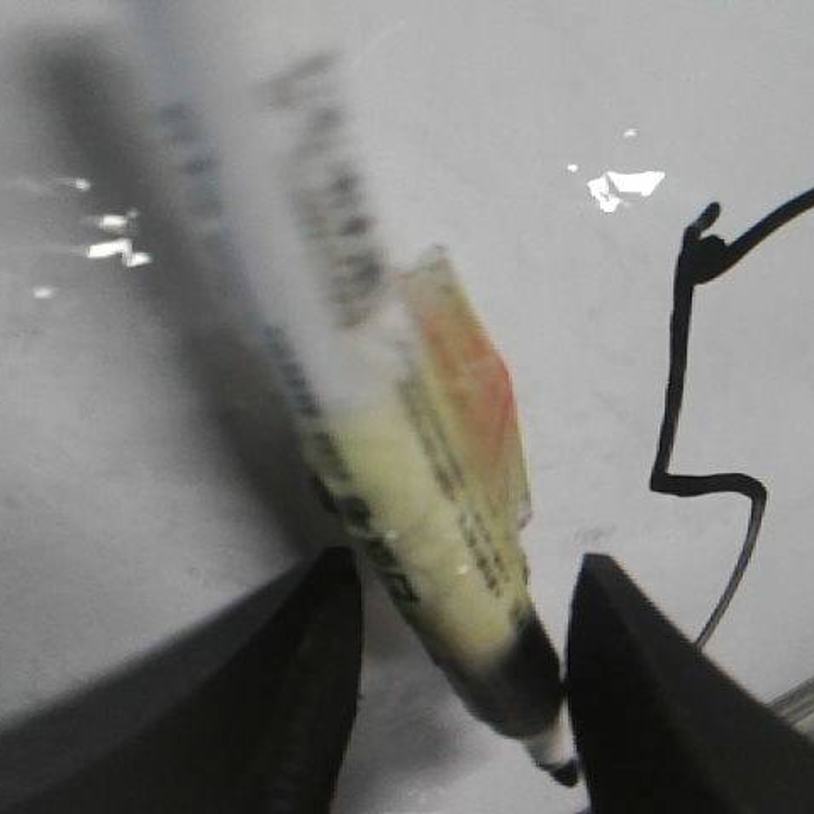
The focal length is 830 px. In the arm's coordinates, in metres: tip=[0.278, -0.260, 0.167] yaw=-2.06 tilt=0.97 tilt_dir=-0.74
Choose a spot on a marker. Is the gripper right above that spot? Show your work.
Marker: pixel (414, 511)
Spot straight below the gripper: (461, 611)
Error right in the image ≈ -0.017 m
Error up in the image ≈ 0.001 m
Image right, in the arm's axes = (cos(yaw), sin(yaw)) = (cos(-2.06), sin(-2.06)) = (-0.470, -0.883)
Image up, in the arm's axes = (-sin(yaw), cos(yaw)) = (0.883, -0.470)
Move = error right * image right + error up * image up = -0.017 * (-0.470, -0.883) + 0.001 * (0.883, -0.470) = (0.009, 0.015) m
Goal = tip + move = (0.278, -0.260) + (0.009, 0.015) = (0.287, -0.245) m
Length of the move = sqrt(0.009^2 + 0.015^2) = 0.017 m
Lined up (within 0.02 m)? 0.017 < 0.02, so yes
